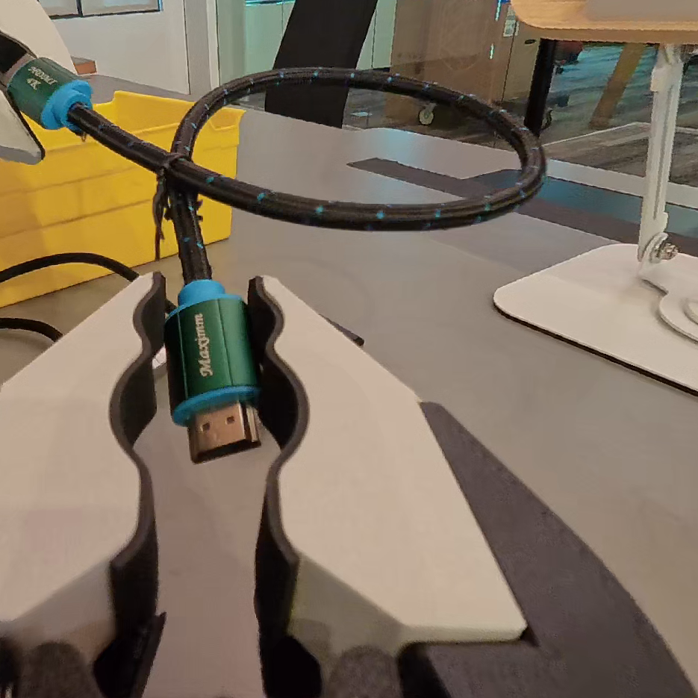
Tell me how far into the scene the spot at pixel column 442, row 183 sits, measured from the camera. -> Roughly 660 mm.
Could you estimate how far the spot at pixel column 507, row 591 is from the camera? -> 73 mm, roughly.
Relative to the camera, is the spot at pixel column 457, row 644 farther off than the spot at pixel column 468, row 1? Yes or no? -> no
